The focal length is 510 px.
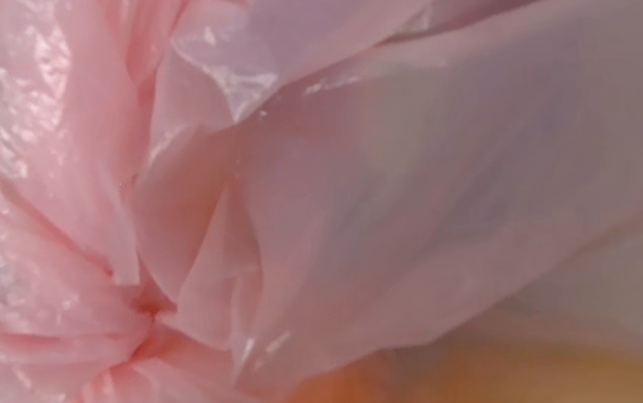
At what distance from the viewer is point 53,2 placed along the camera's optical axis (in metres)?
0.07

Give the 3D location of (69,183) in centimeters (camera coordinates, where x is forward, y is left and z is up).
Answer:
(7.7, 4.1, 0.3)

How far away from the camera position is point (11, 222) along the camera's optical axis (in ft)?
0.26

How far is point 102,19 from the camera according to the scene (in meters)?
0.07

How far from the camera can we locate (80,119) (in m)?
0.07

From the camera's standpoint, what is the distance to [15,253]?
0.263ft

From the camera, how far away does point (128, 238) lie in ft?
0.27

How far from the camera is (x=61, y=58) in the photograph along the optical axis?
68mm

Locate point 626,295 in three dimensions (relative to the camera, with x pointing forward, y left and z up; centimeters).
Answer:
(16.0, -7.9, -2.3)

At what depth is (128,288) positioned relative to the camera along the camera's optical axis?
0.298ft

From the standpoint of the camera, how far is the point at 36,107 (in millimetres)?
71
